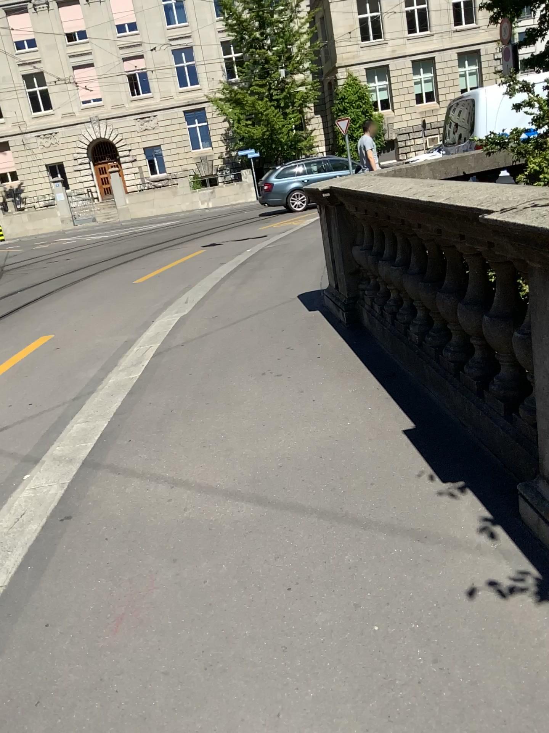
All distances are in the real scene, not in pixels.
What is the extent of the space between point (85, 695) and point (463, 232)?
6.60ft

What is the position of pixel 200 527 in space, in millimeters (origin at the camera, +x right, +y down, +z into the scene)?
(-305, 657, 2467)

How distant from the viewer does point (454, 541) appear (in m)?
2.08

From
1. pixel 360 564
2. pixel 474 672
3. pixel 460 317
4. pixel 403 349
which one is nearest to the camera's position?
pixel 474 672

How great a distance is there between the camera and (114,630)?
1992 mm

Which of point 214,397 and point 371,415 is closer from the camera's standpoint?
point 371,415

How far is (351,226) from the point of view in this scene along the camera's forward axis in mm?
4512

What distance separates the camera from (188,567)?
7.32ft

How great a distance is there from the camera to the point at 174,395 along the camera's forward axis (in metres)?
3.97

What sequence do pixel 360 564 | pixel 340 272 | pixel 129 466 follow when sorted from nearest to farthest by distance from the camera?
pixel 360 564 → pixel 129 466 → pixel 340 272

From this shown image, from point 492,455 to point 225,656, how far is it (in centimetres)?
132

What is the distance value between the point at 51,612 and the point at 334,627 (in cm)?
102

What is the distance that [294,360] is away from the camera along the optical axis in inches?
165

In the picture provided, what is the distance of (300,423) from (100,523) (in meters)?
1.13

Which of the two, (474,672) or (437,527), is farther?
(437,527)

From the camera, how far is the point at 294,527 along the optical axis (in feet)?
7.68

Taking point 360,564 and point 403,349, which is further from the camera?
point 403,349

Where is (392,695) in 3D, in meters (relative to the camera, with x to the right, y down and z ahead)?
(0.30, 0.85, 1.56)

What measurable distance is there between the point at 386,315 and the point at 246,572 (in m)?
2.36

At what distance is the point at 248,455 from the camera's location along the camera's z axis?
9.81ft

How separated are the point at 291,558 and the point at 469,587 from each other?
2.01 feet

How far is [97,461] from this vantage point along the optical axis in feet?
10.6

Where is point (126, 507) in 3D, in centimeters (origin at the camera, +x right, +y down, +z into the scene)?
(-67, 64, 273)
